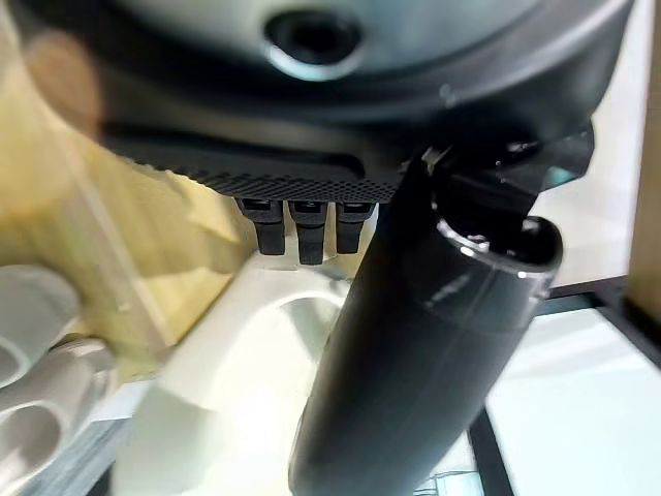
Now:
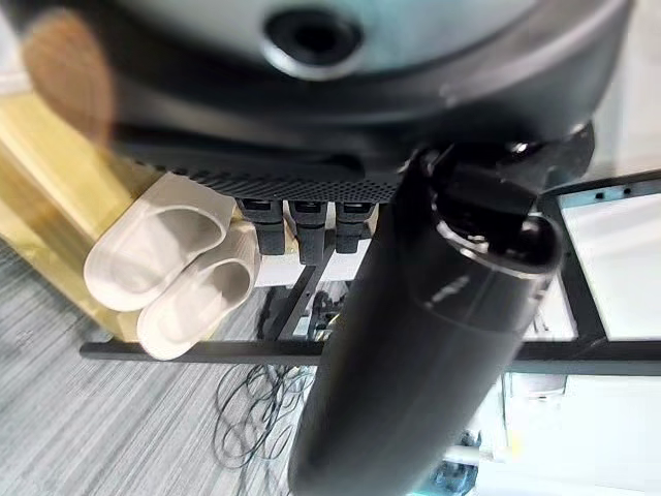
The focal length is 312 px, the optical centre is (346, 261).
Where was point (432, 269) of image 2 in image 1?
on the gripper
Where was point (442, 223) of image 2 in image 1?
on the gripper
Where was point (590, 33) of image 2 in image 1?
on the gripper
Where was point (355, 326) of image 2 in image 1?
on the gripper
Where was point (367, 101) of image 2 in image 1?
on the gripper
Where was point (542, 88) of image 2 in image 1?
on the gripper
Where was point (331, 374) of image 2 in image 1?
on the gripper
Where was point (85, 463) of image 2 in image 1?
out of view
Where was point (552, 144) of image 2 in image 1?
on the gripper
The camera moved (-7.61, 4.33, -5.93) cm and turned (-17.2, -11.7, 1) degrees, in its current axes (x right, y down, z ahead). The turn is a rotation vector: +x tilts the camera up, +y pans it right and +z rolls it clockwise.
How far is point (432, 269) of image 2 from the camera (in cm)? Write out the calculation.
In image 1: it moves with the camera, so can't triangulate
Estimated depth: about 4.8 cm
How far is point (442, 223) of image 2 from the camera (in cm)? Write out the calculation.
In image 1: it moves with the camera, so can't triangulate
Estimated depth: about 4.7 cm
